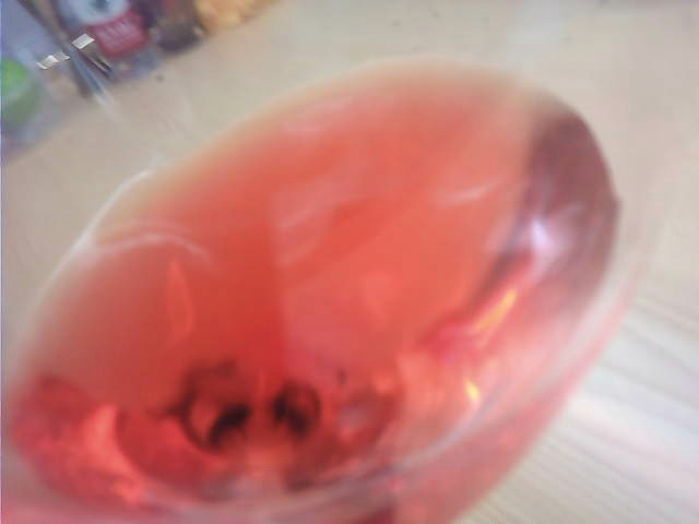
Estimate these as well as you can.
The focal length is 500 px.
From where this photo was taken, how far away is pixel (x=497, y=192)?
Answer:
About 322 mm
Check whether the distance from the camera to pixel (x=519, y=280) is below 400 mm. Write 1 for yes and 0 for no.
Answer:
1
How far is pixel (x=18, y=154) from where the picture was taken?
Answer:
About 702 mm
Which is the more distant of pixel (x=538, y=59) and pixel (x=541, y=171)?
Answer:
Pixel (x=538, y=59)
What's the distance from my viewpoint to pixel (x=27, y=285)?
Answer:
About 428 mm
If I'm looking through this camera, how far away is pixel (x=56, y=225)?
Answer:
About 496 mm
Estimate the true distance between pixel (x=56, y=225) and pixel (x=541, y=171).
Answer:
About 453 mm
